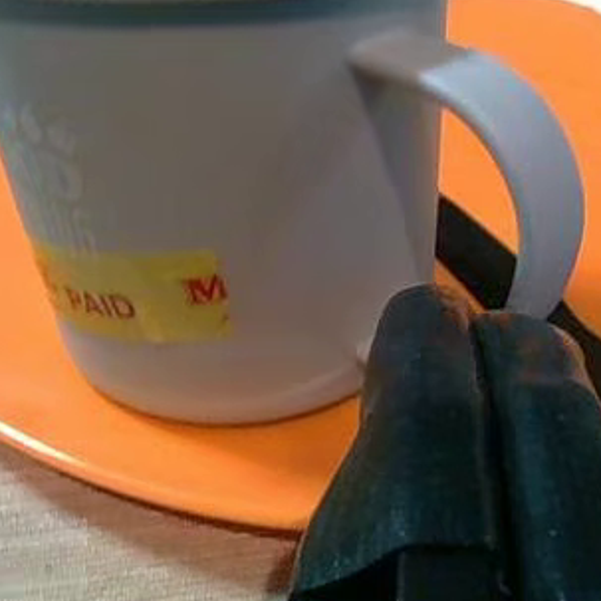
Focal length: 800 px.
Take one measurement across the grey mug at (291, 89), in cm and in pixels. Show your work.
Physical size ≈ 7.9 cm
Edge pixels: (17, 200), (444, 29)
Size in pixels = sqrt((444 - 17)^2 + (200 - 29)^2) = 460 px
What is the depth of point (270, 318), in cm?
13.6
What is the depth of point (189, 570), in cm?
13.3
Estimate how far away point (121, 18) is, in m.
0.108
